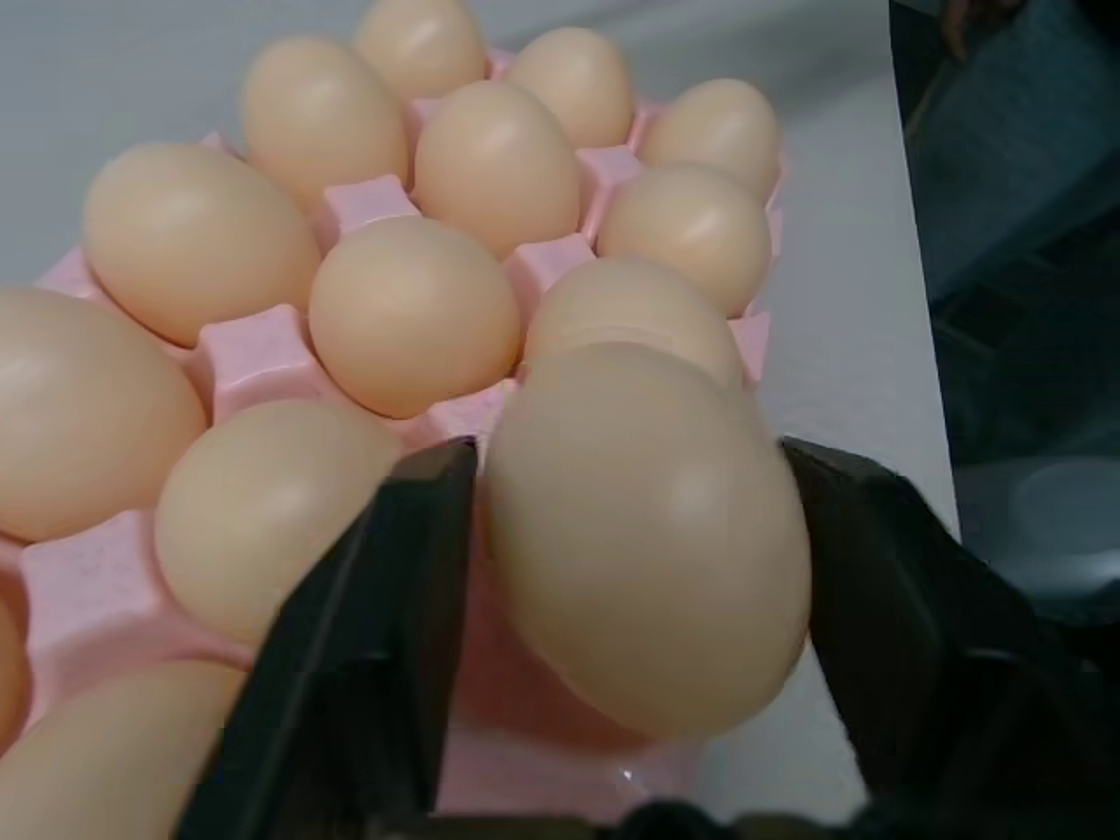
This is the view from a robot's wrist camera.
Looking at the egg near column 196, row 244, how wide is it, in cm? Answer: 3.8 cm.
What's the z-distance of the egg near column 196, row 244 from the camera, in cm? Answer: 12.1 cm.
